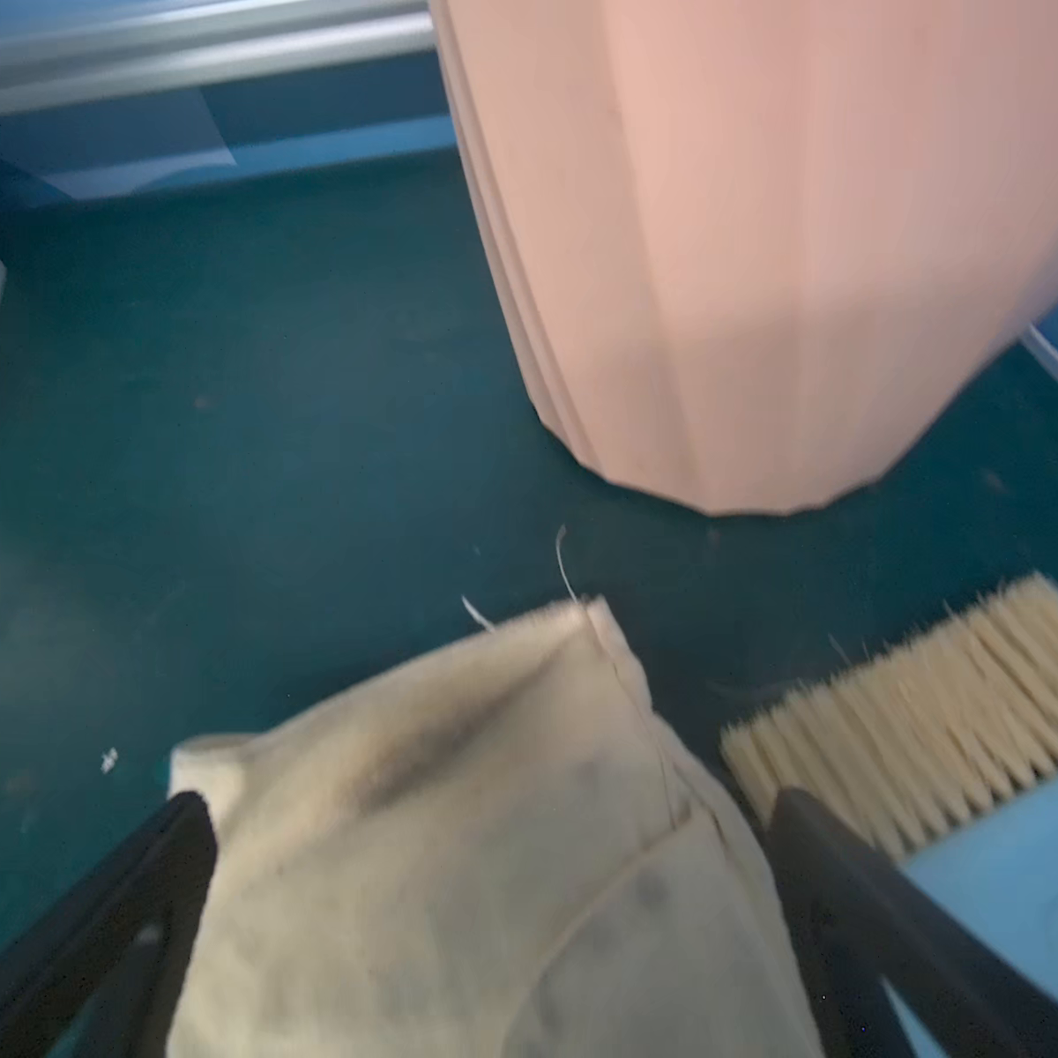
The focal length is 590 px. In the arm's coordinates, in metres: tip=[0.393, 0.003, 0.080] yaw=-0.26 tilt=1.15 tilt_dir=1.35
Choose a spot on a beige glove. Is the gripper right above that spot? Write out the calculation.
Beige glove: at (441, 825)
Spot straight below the gripper: (508, 905)
Error right in the image ≈ -0.017 m
Error up in the image ≈ 0.016 m
Image right, in the arm's axes = (cos(yaw), sin(yaw)) = (cos(-0.26), sin(-0.26)) = (0.966, -0.257)
Image up, in the arm's axes = (-sin(yaw), cos(yaw)) = (0.257, 0.966)
Move = error right × image right + error up × image up = -0.017 × (0.966, -0.257) + 0.016 × (0.257, 0.966) = (-0.012, 0.020) m
New position = tip + move = (0.393, 0.003) + (-0.012, 0.020) = (0.381, 0.023) m
Length of the move = √((-0.012)² + 0.020²) = 0.023 m
Lined up (within 0.02 m)? 0.023 ≥ 0.02, so no
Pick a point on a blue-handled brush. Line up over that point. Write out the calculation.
Blue-handled brush: at (962, 697)
Spot straight below the gripper: (508, 905)
Error right in the image ≈ 0.128 m
Error up in the image ≈ 0.047 m
Image right, in the arm's axes = (cos(yaw), sin(yaw)) = (cos(-0.26), sin(-0.26)) = (0.966, -0.257)
Image up, in the arm's axes = (-sin(yaw), cos(yaw)) = (0.257, 0.966)
Move = error right × image right + error up × image up = 0.128 × (0.966, -0.257) + 0.047 × (0.257, 0.966) = (0.136, 0.013) m
New position = tip + move = (0.393, 0.003) + (0.136, 0.013) = (0.529, 0.016) m
Length of the move = √(0.136² + 0.013²) = 0.137 m
Lined up already (within 0.02 m)? 0.137 ≥ 0.02, so no
